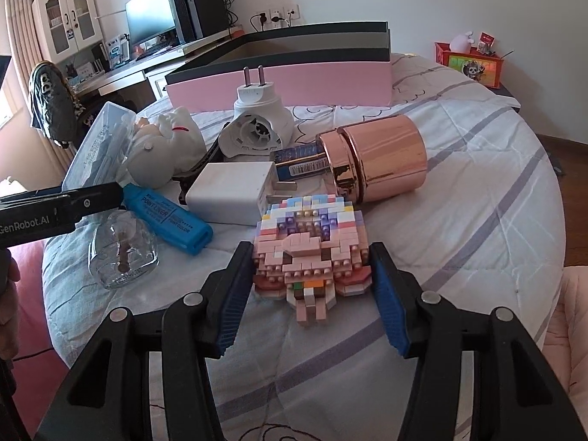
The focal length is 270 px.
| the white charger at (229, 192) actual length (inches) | 2.6 |
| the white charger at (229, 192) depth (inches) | 5.8 |
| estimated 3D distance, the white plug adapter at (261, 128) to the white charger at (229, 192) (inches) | 3.0 |
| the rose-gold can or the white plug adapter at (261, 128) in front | rose-gold can |
